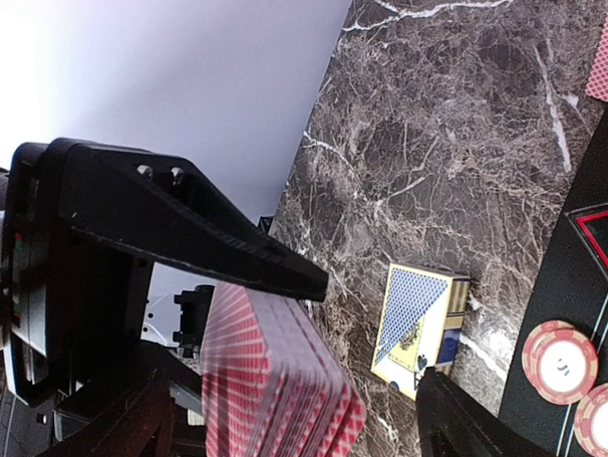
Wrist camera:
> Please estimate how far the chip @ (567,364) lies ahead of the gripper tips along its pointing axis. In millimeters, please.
~19 millimeters
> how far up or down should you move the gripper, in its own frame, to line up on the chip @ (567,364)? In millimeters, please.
31 millimeters down
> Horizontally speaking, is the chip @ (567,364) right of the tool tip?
Yes
